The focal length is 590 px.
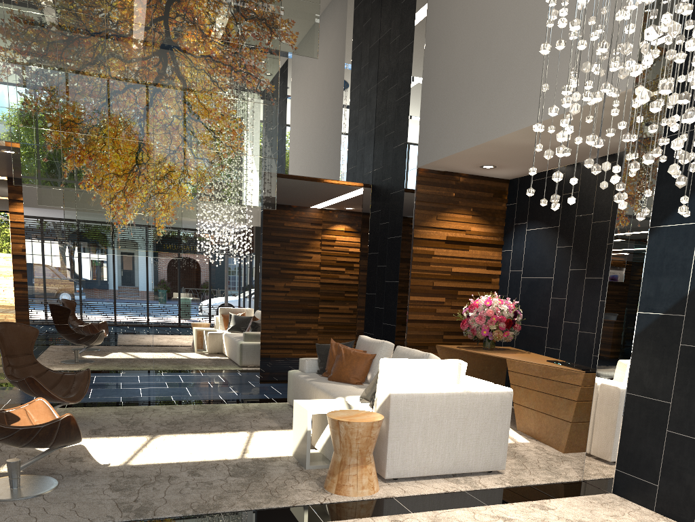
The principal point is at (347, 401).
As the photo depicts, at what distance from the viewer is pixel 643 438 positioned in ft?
13.0

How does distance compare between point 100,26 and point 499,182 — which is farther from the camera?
point 499,182

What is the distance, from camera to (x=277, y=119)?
668 centimetres

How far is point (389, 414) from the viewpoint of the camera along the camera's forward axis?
411 centimetres

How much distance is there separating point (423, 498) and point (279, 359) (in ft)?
23.8

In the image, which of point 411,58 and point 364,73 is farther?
point 364,73

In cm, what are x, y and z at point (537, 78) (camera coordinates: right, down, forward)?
(159, -270, 489)

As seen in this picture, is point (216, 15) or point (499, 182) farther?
point (499, 182)

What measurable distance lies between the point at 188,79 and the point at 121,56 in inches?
26.7

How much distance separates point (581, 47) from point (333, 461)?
8.81 ft

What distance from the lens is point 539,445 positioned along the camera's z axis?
5.49 metres

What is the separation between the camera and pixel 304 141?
7727 mm

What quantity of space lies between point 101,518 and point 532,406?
4.09 meters

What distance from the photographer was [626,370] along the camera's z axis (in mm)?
4092

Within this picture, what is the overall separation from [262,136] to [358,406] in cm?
373

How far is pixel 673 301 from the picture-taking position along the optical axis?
3.73 meters

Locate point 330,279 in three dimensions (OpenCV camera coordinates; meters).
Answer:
(-0.33, -2.36, 11.25)

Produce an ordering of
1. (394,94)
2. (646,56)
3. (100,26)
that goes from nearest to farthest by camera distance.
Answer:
(646,56) → (100,26) → (394,94)

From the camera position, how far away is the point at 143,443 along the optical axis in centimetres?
491

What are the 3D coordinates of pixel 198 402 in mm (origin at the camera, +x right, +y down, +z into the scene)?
(-1707, 10, 6704)

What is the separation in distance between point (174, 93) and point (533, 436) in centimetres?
520

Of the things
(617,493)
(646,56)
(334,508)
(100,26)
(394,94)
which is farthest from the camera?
(394,94)

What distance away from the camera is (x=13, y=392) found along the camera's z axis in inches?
266
